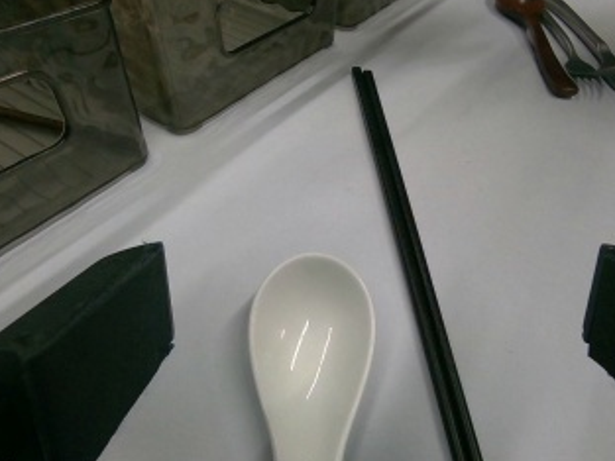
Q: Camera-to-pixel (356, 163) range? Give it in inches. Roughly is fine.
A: ~9 inches
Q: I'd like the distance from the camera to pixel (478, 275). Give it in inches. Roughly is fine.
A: ~7 inches
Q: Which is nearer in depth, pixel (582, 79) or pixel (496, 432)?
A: pixel (496, 432)
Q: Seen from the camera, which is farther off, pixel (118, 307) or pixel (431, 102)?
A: pixel (431, 102)
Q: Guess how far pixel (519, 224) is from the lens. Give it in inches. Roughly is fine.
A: ~8 inches
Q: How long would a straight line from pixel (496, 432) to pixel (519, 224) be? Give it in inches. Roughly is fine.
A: ~4 inches
